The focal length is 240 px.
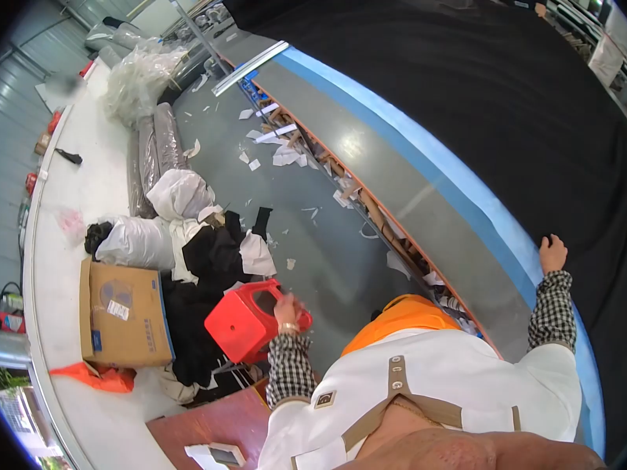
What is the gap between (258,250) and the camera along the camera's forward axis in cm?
148.8

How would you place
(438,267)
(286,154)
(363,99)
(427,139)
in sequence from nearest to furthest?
(438,267)
(427,139)
(363,99)
(286,154)

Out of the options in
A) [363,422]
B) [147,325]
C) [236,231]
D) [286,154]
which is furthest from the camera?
[286,154]

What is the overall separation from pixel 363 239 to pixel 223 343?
0.942 metres

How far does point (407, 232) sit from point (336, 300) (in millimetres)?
866

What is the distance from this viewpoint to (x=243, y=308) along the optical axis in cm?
100.1

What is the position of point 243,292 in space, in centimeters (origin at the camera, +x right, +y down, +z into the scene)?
(-34.1, 27.8, 112.2)

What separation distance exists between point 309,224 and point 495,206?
1111 millimetres

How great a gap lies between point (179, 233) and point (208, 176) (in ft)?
2.051

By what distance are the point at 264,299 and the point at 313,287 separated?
0.295m

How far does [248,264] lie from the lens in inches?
56.32

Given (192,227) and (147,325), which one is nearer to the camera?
(147,325)

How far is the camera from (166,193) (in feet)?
4.869

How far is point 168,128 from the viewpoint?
1.956 m

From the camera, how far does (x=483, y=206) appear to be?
514mm

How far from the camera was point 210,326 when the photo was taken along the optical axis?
1.035 m

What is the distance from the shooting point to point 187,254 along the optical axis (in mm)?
1530

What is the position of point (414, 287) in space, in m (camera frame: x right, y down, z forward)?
(0.571, 0.298, 1.260)

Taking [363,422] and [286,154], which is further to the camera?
[286,154]

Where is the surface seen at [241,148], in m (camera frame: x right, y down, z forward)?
(-0.589, -0.702, 1.810)

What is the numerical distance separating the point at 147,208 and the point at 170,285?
90.0 centimetres

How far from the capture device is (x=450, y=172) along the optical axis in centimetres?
56.5
